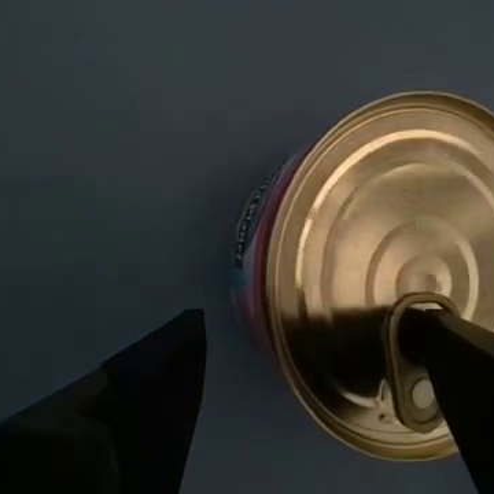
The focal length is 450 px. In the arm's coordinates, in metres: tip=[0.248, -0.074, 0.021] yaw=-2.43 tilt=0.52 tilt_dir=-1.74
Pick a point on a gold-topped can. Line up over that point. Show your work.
Gold-topped can: pixel (416, 268)
Going straight down, the gripper lands at: (315, 328)
Gap right in the image: about 0.019 m
Gap up in the image: about 0.015 m
Image right, in the arm's axes = (cos(yaw), sin(yaw)) = (cos(-2.43), sin(-2.43)) = (-0.757, -0.653)
Image up, in the arm's axes = (-sin(yaw), cos(yaw)) = (0.653, -0.757)
Move = gap right * image right + gap up * image up = 0.019 * (-0.757, -0.653) + 0.015 * (0.653, -0.757) = (-0.005, -0.024) m
Target = tip + move = (0.248, -0.074) + (-0.005, -0.024) = (0.243, -0.098) m
Length of the move = sqrt((-0.005)^2 + (-0.024)^2) = 0.025 m
Lined up already (within 0.02 m)? 0.025 >= 0.02, so no
